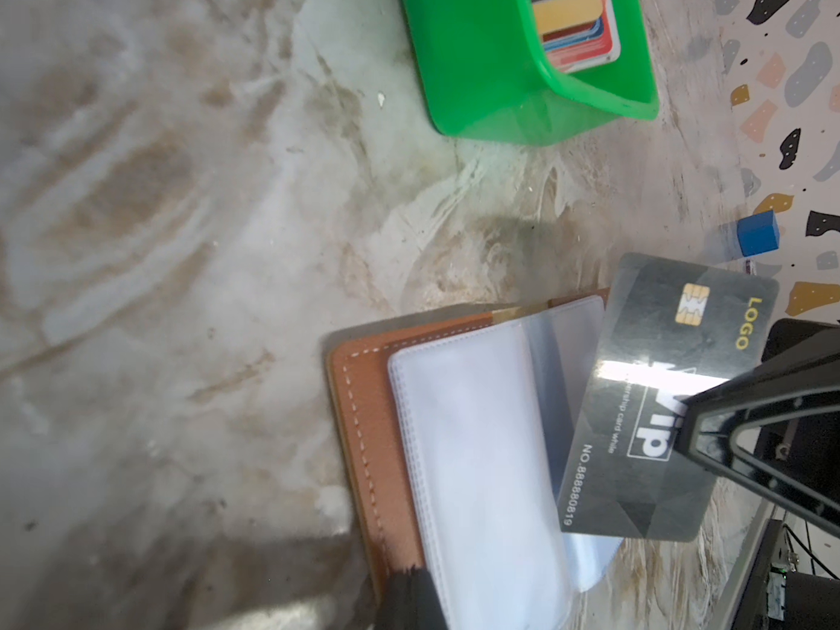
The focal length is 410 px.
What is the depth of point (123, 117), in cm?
7.4
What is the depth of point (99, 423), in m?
0.067
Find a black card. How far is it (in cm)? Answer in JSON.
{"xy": [625, 424], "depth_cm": 13.0}
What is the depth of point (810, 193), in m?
0.519
